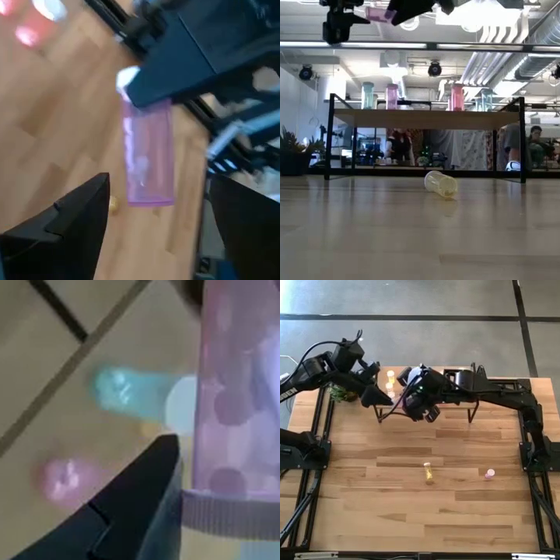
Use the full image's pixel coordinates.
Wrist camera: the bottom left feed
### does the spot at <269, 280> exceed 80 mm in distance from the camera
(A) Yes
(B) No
(A)

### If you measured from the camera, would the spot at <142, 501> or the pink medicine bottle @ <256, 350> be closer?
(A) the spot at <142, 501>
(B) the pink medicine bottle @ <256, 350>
(A)

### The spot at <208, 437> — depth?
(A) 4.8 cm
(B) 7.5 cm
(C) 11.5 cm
(C)

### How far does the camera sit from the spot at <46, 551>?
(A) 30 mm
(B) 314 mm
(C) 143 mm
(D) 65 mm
(D)

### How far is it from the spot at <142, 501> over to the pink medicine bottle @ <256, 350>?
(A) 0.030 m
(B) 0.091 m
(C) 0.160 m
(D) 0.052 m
(D)

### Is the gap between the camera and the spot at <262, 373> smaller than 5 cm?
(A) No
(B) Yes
(A)

